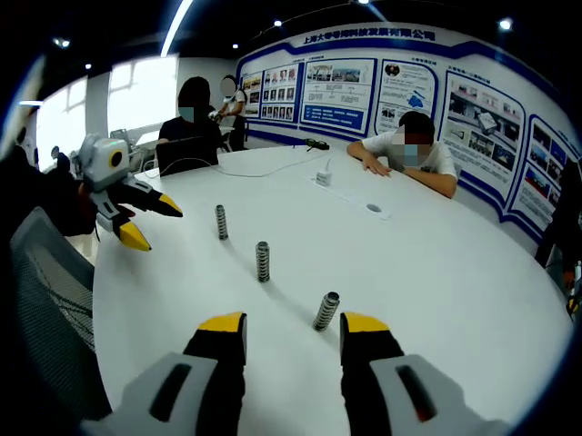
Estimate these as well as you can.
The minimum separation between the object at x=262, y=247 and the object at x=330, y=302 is 0.080 m.
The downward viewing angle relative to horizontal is 31°.
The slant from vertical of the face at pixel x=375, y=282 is 90°.
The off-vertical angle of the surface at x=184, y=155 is 9°.
